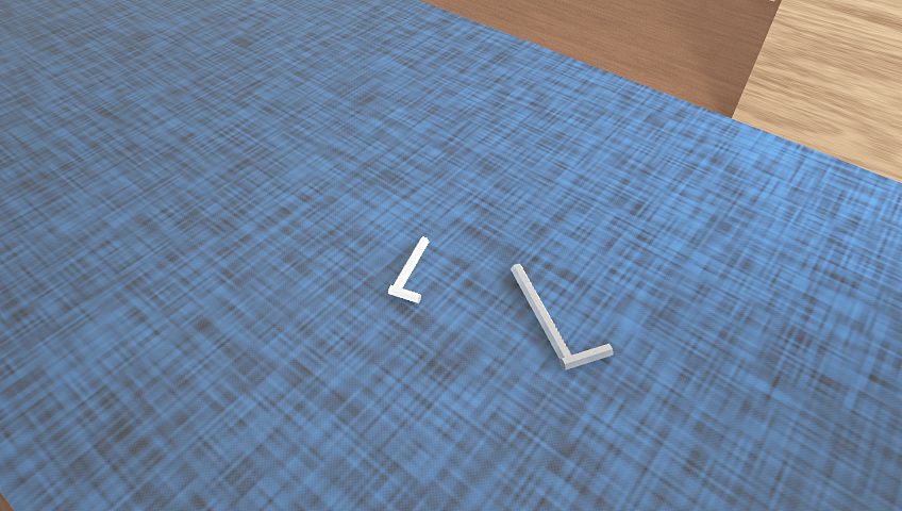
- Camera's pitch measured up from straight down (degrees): 42
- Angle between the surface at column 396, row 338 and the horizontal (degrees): 0
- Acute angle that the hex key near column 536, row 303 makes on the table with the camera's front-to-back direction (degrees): 19
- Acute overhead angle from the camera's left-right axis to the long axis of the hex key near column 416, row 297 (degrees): 68
